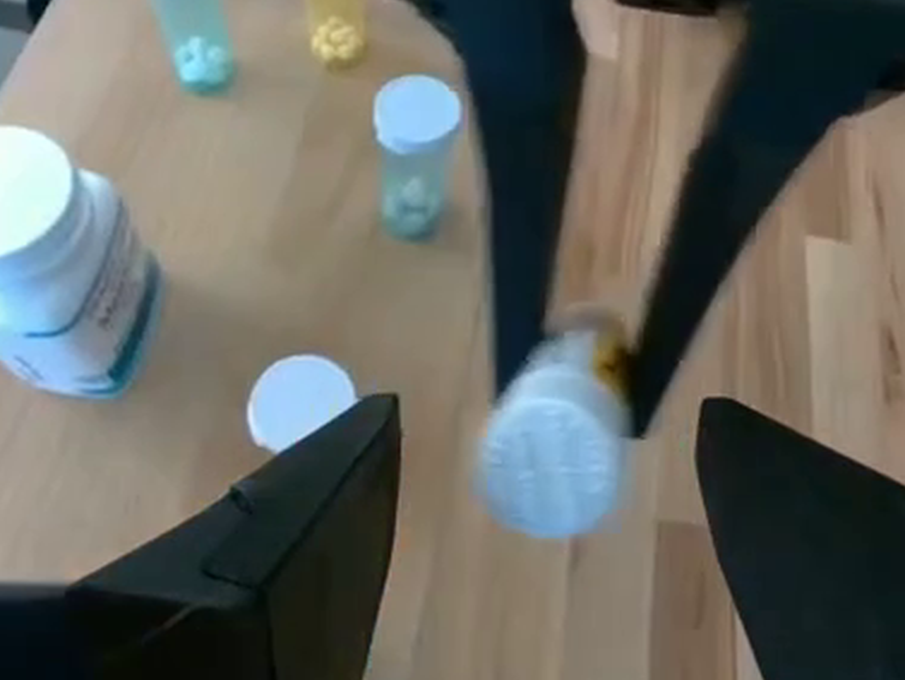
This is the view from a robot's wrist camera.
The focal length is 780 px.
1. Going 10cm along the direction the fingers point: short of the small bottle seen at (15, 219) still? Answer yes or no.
No.
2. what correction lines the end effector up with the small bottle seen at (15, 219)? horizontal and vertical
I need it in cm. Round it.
13cm to the left, 1cm up.
